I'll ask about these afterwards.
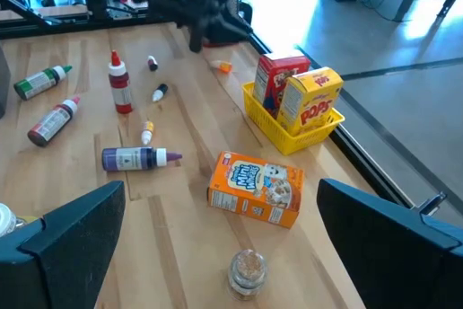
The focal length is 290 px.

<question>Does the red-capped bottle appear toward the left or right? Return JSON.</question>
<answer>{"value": "left"}</answer>
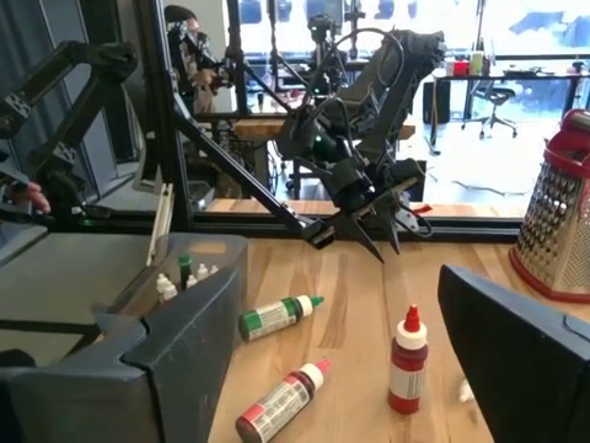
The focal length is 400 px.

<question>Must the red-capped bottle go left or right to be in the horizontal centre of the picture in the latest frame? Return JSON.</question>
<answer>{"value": "left"}</answer>
